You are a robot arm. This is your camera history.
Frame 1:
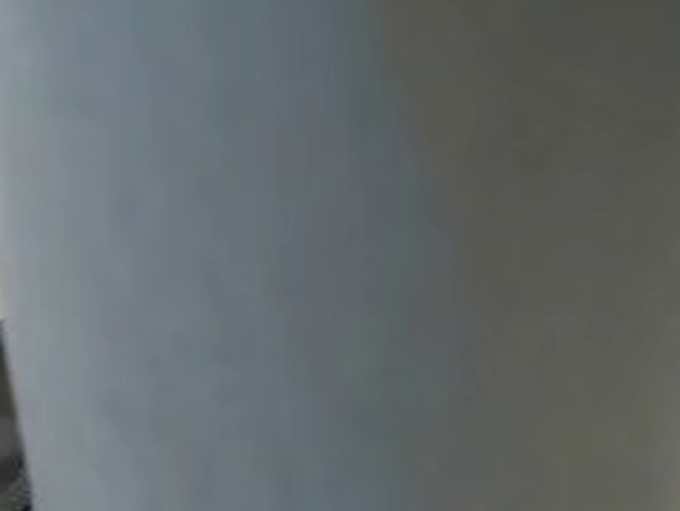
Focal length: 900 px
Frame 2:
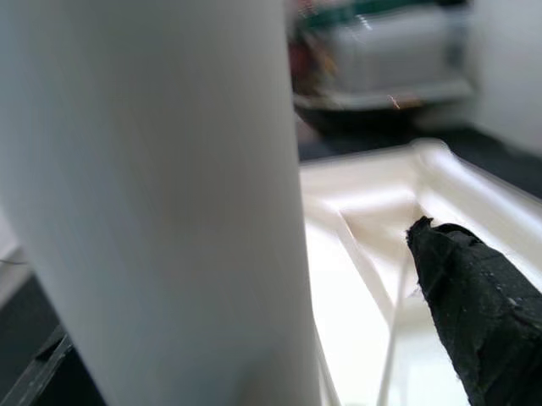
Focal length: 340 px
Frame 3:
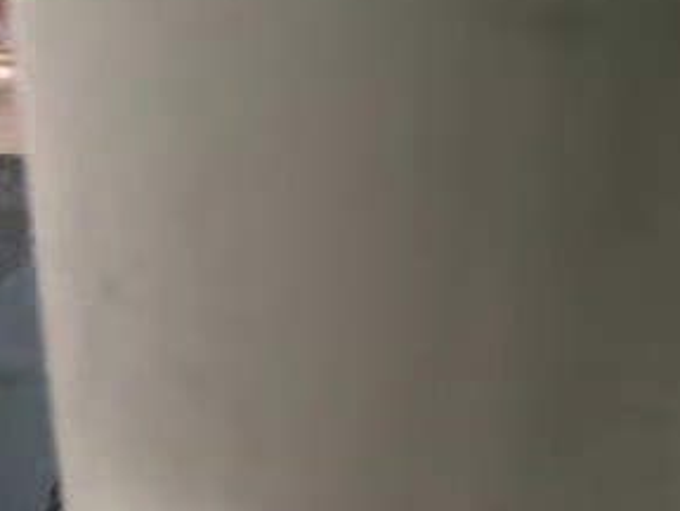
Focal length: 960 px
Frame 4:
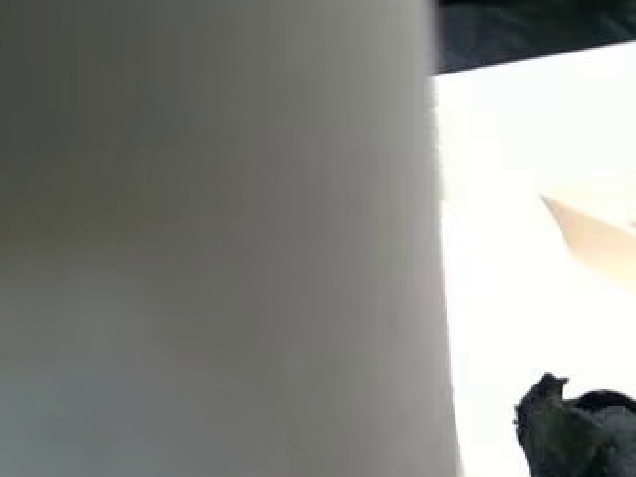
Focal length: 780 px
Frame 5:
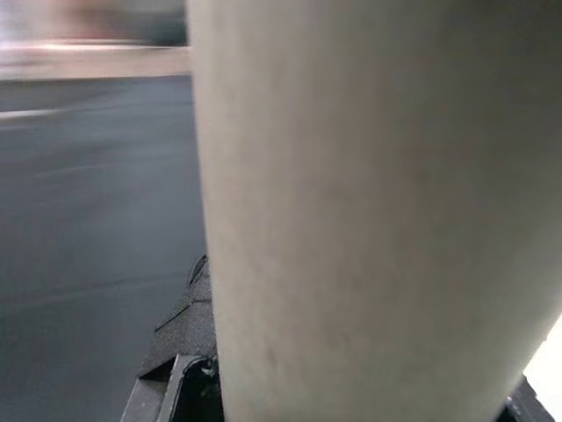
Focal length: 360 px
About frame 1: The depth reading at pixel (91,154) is 4.4 centimetres.
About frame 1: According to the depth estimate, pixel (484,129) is 4.0 centimetres from the camera.
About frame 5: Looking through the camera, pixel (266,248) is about 4.8 centimetres away.
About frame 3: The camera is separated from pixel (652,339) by 4.4 centimetres.
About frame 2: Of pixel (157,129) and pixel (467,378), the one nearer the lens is pixel (157,129).
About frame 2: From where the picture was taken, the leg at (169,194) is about 4.5 centimetres away.
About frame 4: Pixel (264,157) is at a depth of 4.6 centimetres.
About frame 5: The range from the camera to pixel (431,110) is 3.6 centimetres.
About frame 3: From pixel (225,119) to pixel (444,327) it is 1.4 centimetres.
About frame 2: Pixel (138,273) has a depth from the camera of 4.8 centimetres.
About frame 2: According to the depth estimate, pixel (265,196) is 5.2 centimetres from the camera.
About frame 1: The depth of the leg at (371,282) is 4.3 centimetres.
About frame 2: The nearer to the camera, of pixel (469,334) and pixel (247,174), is pixel (247,174).
